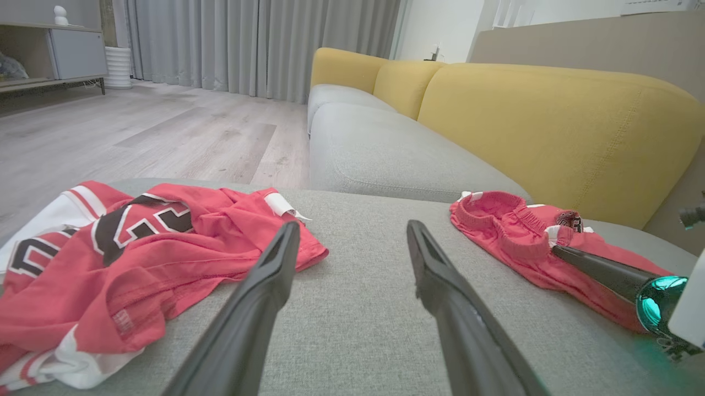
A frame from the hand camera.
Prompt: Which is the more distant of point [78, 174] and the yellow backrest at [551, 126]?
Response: point [78, 174]

